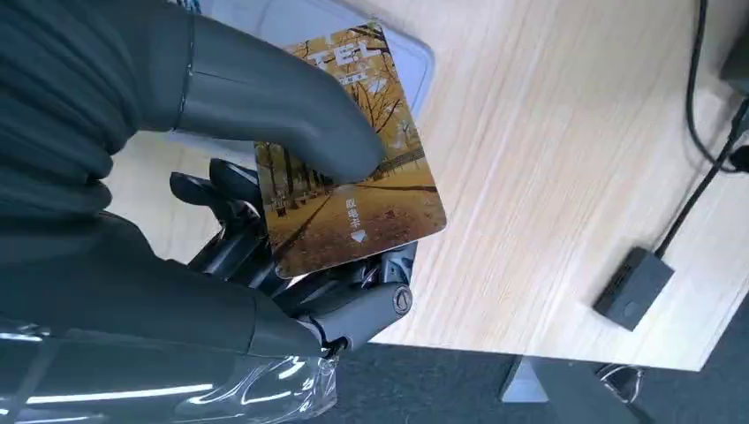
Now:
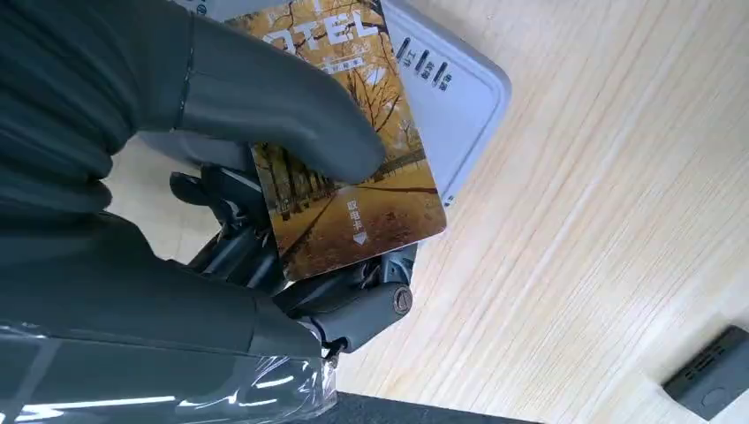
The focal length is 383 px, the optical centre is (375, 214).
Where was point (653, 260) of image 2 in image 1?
[564, 195]
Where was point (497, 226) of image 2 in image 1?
[436, 175]
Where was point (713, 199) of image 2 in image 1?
[599, 140]
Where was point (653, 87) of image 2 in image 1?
[538, 51]
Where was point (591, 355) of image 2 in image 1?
[530, 286]
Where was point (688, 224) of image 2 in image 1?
[585, 163]
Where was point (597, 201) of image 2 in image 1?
[512, 148]
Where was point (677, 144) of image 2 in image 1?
[564, 96]
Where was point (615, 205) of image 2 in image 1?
[526, 150]
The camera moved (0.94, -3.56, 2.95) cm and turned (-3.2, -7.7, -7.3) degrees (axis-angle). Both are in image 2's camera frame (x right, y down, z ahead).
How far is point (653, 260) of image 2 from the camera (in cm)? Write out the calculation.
Match in image 1: (564, 195)
Lens distortion: small
With the camera's turn undone = (564, 195) rotated by (3.2, 7.7, 7.3) degrees = (636, 201)
Disparity in y = 201 - 260 = -59 px
Pixels from centre = 201 - 214 = -13 px
Depth = (focal length · move down - pixels from centre · move ahead) / disparity = (383 · (-3.56) - (-13) · 2.95) / (-59) = (-1363.48 - (-38.35)) / (-59) = -1325.13 / (-59) = 22.5 cm
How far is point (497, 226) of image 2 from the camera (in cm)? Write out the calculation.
Match in image 1: (436, 175)
Lens distortion: small
With the camera's turn undone = (436, 175) rotated by (3.2, 7.7, 7.3) degrees = (497, 163)
Disparity in y = 163 - 226 = -63 px
Pixels from centre = 163 - 214 = -51 px
Depth = (focal length · move down - pixels from centre · move ahead) / disparity = (383 · (-3.56) - (-51) · 2.95) / (-63) = (-1363.48 - (-150.45)) / (-63) = -1213.03 / (-63) = 19.3 cm
